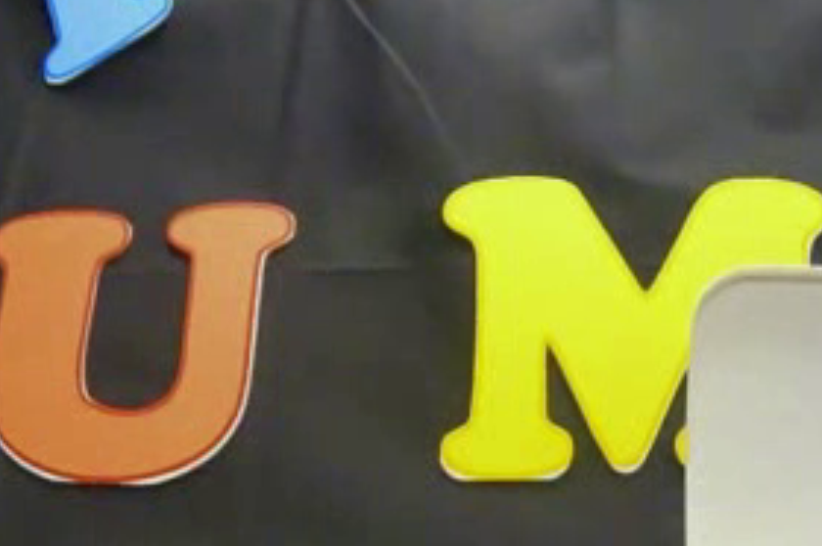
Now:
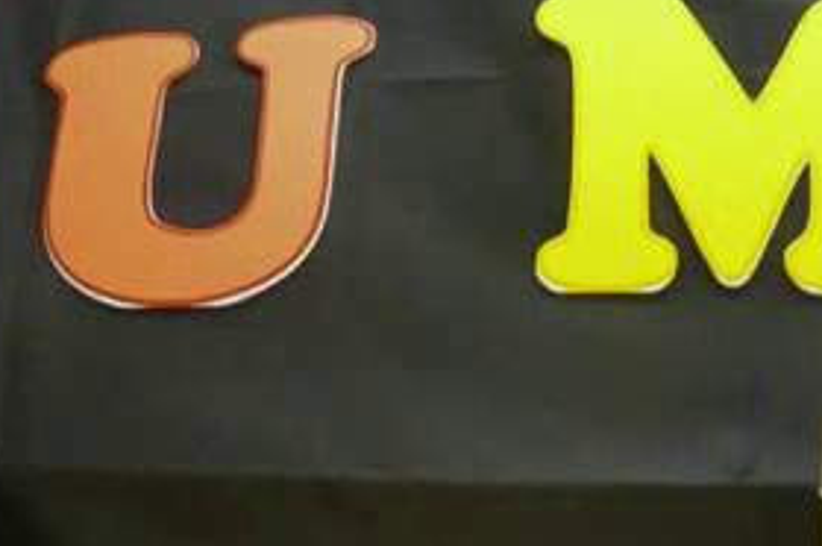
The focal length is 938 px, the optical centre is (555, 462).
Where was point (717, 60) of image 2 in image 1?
[612, 250]
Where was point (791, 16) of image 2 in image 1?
[684, 202]
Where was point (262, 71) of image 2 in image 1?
[190, 256]
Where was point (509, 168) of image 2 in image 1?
[417, 358]
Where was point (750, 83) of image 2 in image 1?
[642, 273]
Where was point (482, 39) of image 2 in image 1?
[395, 229]
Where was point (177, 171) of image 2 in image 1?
[109, 351]
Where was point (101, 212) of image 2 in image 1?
[37, 387]
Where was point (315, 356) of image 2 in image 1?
[235, 535]
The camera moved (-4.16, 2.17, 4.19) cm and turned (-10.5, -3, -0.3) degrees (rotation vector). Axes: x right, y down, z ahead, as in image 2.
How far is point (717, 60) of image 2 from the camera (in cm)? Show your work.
Match in image 1: (612, 250)
Lens distortion: too large to triangulate
Estimated depth ≈ 71.8 cm
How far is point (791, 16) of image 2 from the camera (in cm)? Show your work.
Match in image 1: (684, 202)
Lens distortion: too large to triangulate
Estimated depth ≈ 71.7 cm
